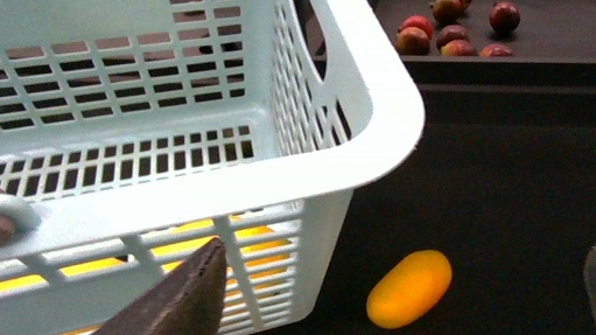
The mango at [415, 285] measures 6.2 centimeters across.
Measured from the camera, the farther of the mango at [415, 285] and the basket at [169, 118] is the mango.
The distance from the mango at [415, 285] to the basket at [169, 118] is 30.9 centimeters.
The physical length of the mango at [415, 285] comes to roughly 11.2 centimeters.
